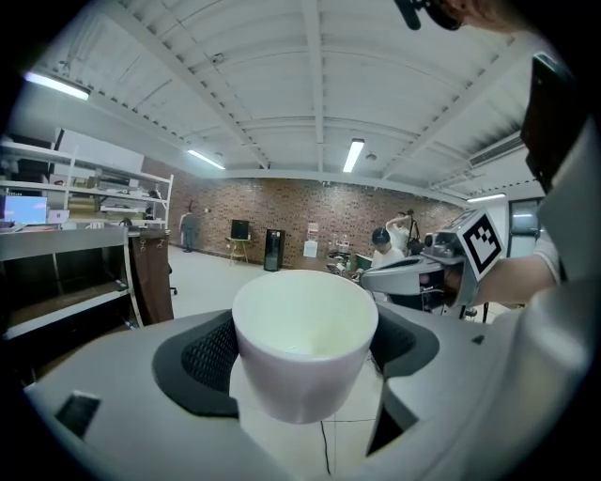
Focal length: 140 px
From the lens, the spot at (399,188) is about 3.20 metres away.
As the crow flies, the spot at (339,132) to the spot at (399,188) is 2.29 metres.
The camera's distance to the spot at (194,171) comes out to 3.36 metres.
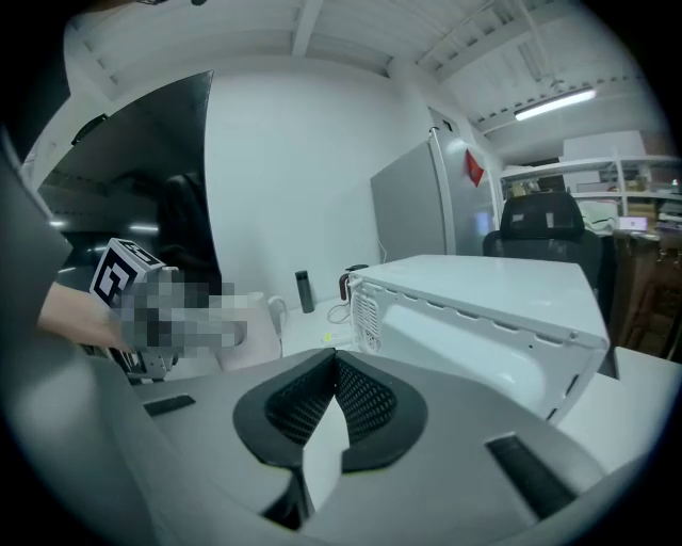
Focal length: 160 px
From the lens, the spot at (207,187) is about 0.67 metres away.
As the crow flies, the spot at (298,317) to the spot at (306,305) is 0.07 metres.
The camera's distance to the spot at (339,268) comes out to 0.99 metres.
